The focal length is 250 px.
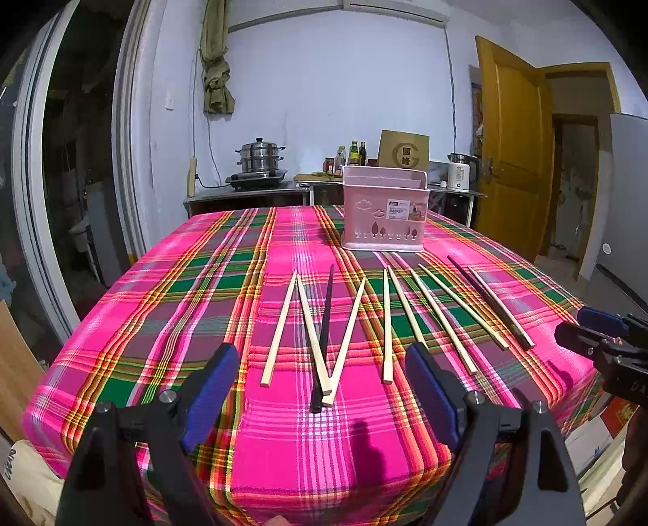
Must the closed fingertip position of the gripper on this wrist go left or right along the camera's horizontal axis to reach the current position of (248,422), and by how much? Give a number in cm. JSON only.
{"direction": "left", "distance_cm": 4.8}

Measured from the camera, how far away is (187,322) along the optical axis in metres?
0.237

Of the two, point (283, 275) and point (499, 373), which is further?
point (283, 275)

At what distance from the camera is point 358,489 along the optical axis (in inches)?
3.98

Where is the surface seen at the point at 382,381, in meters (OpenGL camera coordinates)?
(0.047, -0.078, -0.173)

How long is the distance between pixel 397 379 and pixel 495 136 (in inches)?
70.86

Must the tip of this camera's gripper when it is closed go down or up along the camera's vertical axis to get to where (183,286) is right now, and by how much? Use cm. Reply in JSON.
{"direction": "up", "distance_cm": 2.3}

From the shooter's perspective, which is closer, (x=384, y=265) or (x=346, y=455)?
(x=346, y=455)

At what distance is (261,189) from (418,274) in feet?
3.781

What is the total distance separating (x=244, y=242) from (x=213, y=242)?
69mm

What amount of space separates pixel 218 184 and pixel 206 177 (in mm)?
160

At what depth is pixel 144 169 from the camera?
89.2 cm

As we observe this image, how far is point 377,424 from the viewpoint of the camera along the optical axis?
0.142 m

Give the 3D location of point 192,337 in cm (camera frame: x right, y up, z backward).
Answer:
(-12.4, -5.8, -21.6)

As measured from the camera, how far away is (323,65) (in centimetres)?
128.5

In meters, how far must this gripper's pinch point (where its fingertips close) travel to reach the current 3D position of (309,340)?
0.093

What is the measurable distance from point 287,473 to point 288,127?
183.4cm

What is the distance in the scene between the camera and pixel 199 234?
0.518 meters

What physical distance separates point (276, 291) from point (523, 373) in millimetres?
283

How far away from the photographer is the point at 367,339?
0.220 m

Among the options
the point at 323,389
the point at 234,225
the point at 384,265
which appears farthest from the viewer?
the point at 234,225

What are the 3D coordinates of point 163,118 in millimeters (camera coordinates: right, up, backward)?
(-805, 819, -886)

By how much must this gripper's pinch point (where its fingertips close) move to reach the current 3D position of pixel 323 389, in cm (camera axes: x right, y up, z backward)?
(0.2, -4.3, -3.3)

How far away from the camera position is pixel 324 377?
0.173 metres

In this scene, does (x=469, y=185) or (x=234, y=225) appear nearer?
(x=234, y=225)

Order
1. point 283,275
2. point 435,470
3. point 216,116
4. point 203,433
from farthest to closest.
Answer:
1. point 216,116
2. point 283,275
3. point 435,470
4. point 203,433

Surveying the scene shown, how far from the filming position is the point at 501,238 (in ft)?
4.838
